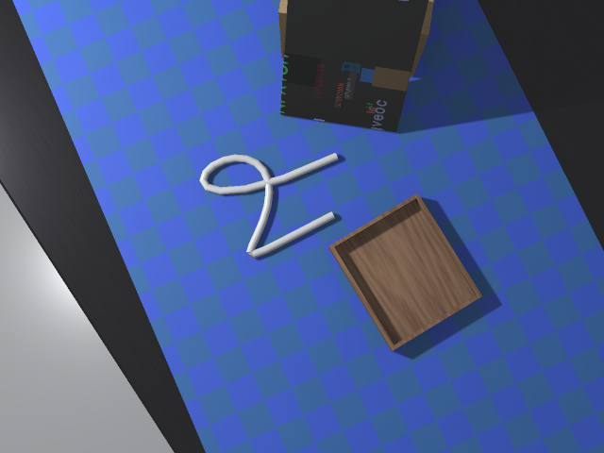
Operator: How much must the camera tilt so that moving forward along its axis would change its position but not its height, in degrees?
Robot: 82 deg
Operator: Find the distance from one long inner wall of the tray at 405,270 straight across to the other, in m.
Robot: 0.07 m
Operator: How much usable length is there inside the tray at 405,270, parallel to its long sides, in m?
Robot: 0.08 m
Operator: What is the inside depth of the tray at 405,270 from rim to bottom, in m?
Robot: 0.01 m
